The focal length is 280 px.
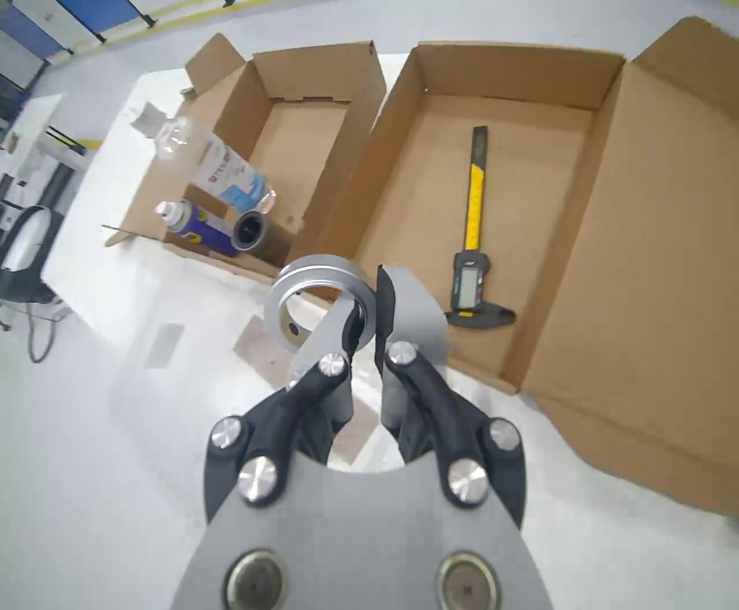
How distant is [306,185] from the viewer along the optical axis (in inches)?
15.49

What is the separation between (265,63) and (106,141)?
576mm

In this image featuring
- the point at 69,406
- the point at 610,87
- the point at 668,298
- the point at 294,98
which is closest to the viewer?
the point at 668,298

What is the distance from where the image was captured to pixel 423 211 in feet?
1.07

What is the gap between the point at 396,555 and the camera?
47 mm

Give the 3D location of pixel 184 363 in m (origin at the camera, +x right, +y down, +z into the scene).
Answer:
(-0.254, 0.097, 0.372)

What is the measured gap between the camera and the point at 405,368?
82 mm

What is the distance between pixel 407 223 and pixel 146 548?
5.934ft

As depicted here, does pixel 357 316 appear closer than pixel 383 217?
Yes

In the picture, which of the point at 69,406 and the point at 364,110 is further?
the point at 69,406

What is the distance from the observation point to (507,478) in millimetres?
62

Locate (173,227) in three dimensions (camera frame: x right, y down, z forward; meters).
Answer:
(-0.232, -0.078, 0.320)

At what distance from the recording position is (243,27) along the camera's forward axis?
2.11m

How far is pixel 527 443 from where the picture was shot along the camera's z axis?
243 millimetres

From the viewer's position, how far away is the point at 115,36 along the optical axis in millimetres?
3261

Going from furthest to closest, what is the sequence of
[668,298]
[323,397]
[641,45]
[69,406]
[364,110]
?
[69,406] > [641,45] > [364,110] > [668,298] > [323,397]

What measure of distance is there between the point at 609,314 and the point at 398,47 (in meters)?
1.91

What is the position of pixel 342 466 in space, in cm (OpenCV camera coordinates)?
(-2.8, 18.6, 29.3)

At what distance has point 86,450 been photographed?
4.495 ft

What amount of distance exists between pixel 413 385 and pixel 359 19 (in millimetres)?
2366

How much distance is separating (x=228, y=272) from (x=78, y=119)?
4526 mm

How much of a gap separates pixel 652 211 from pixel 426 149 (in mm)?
234

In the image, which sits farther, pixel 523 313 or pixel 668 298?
pixel 523 313
